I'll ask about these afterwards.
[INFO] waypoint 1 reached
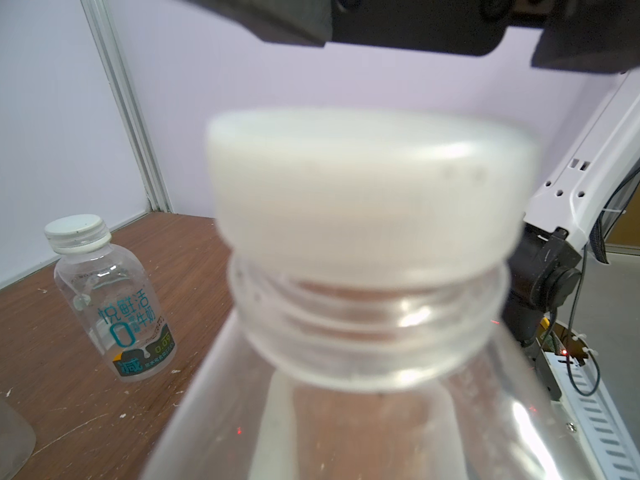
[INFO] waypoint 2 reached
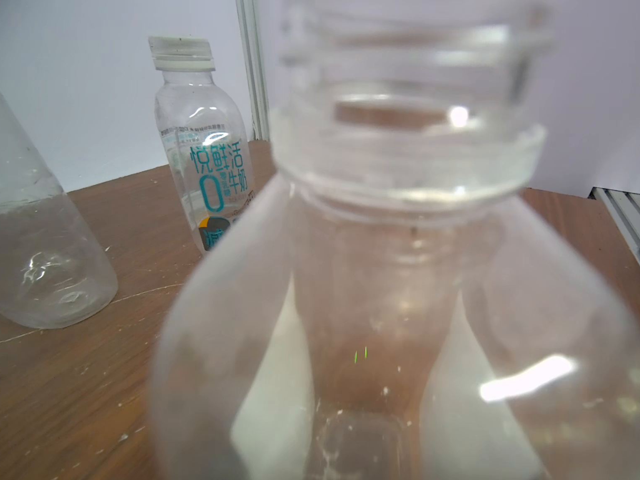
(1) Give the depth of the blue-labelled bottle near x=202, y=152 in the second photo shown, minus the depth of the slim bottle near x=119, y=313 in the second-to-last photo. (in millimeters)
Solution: -40 millimetres
